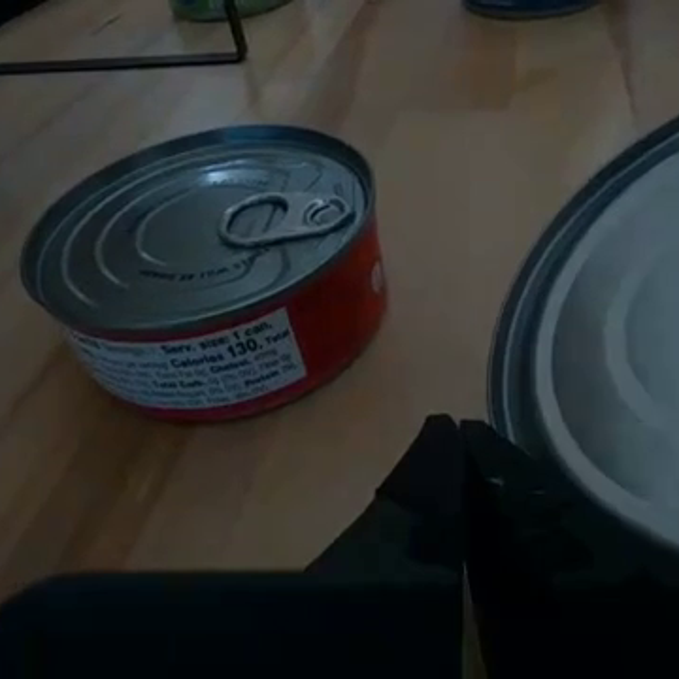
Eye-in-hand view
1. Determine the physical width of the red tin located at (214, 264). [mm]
about 77 mm
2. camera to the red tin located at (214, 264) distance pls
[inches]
about 5.5 in
